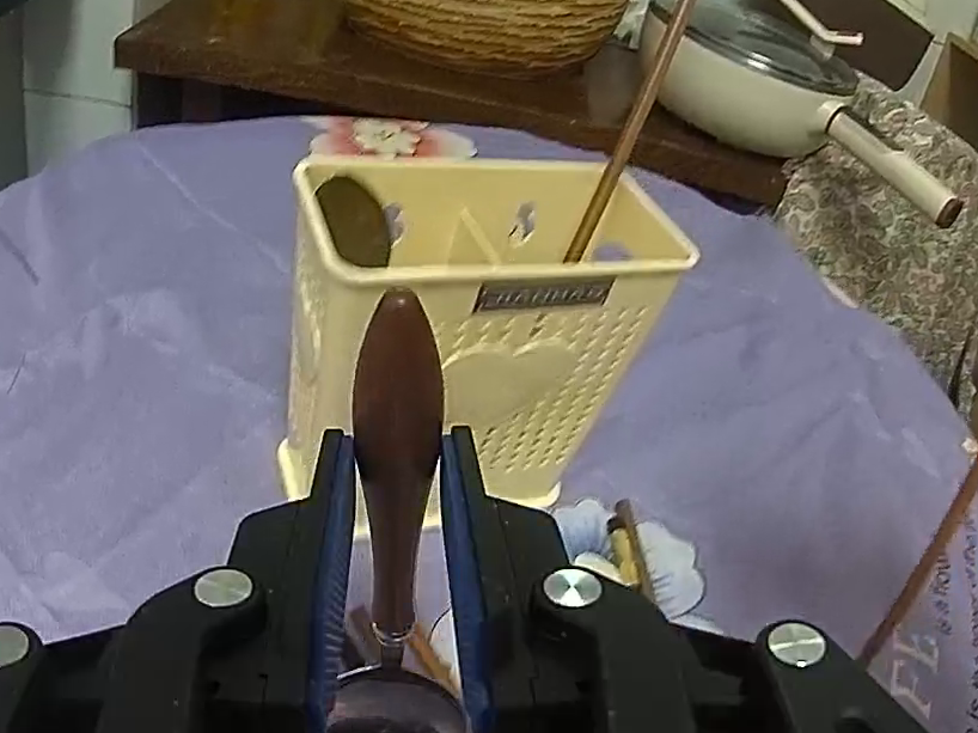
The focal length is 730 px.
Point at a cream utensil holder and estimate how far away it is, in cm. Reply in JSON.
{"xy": [538, 337], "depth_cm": 25.8}
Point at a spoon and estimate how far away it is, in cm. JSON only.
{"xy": [399, 726], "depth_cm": 10.6}
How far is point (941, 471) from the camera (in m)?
0.396
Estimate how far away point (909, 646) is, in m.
0.275
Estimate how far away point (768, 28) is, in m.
0.801
